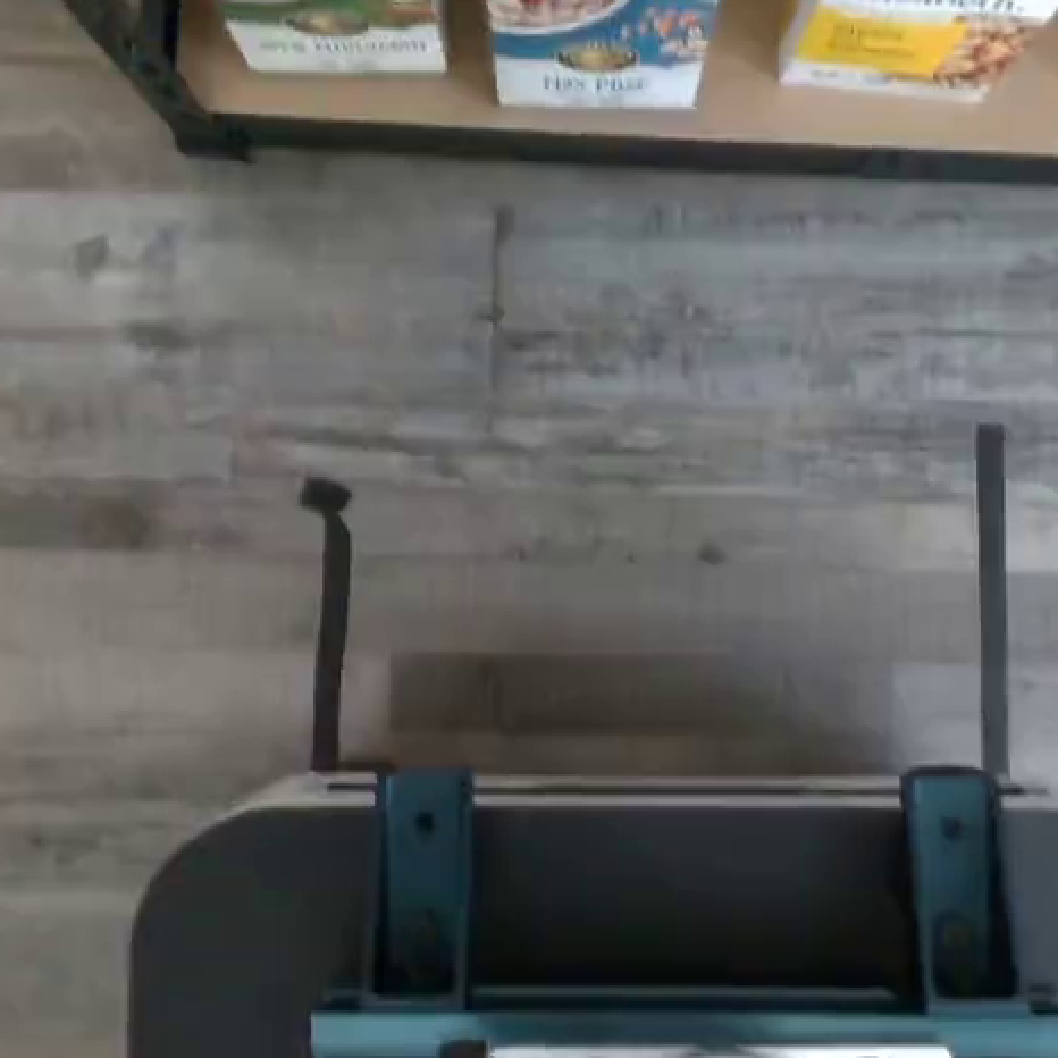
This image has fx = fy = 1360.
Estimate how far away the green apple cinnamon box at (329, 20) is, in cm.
78.1
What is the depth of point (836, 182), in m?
0.96
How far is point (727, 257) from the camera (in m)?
0.96
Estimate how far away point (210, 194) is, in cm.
96.0
